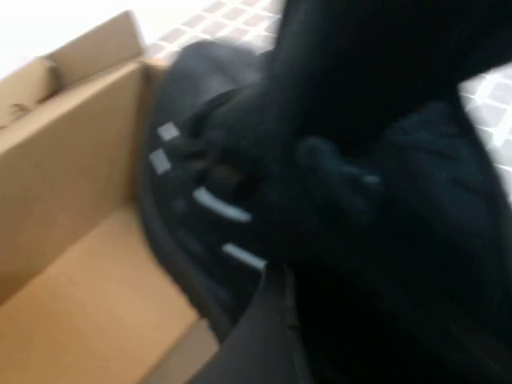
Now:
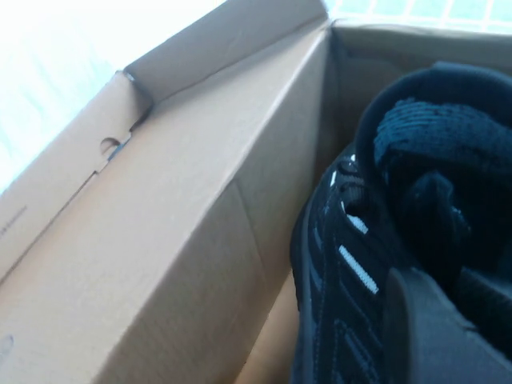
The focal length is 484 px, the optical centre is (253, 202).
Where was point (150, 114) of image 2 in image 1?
[55, 94]
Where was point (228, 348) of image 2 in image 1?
[16, 256]
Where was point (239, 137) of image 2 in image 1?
[43, 120]
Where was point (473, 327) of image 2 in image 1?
on the gripper
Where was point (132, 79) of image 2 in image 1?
[53, 64]
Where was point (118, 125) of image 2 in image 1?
[28, 95]
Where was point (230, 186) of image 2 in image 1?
[17, 149]
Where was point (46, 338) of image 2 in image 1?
out of view
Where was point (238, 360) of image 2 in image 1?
[30, 269]
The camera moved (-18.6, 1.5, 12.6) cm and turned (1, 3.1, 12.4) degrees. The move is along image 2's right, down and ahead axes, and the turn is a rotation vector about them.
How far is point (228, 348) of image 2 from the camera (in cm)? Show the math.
Same point in image 1: (16, 256)
Lens distortion: small
Corrected for the turn = (16, 256) rotated by (-1, -3.1, -12.4) degrees = (1, 320)
Parallax in x = 1 - 228 = -227 px
Pixels from centre = 1 - 253 = -252 px
Depth = (focal length * move right - pixels from centre * move ahead) / parallax = (484 * (-18.6) - (-252) * 12.6) / (-227) = (-9002.4 - (-3175.2)) / (-227) = -5827.2 / (-227) = 25.7 cm
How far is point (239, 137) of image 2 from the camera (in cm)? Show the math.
Same point in image 1: (43, 120)
Lens distortion: small
Corrected for the turn = (43, 120) rotated by (-1, -3.1, -12.4) degrees = (-1, 178)
Parallax in x = -1 - 239 = -240 px
Pixels from centre = -1 - 253 = -254 px
Depth = (focal length * move right - pixels from centre * move ahead) / parallax = (484 * (-18.6) - (-254) * 12.6) / (-240) = (-9002.4 - (-3200.4)) / (-240) = -5802 / (-240) = 24.2 cm
